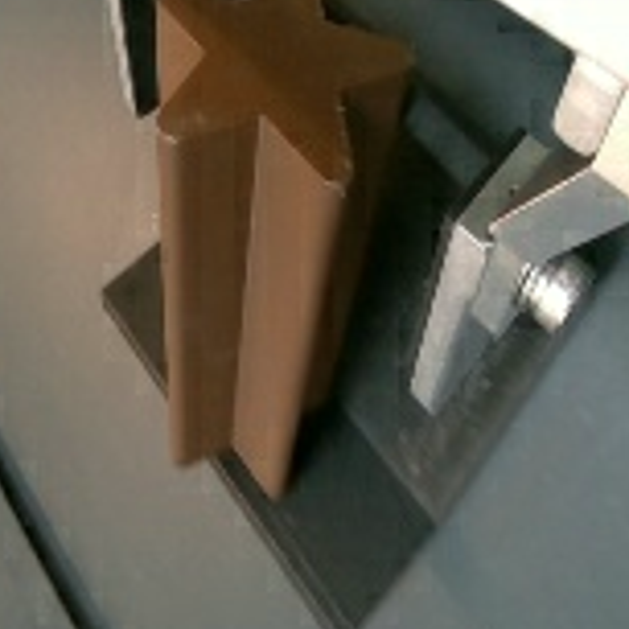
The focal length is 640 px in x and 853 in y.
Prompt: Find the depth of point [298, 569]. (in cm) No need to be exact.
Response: about 19 cm

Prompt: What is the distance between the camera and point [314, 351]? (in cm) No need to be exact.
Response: about 15 cm

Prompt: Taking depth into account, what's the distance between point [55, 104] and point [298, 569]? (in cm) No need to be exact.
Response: about 19 cm

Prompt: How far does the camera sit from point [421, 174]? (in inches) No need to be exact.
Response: about 8 in

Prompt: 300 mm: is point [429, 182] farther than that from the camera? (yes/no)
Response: no

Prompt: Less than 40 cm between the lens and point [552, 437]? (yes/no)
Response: yes

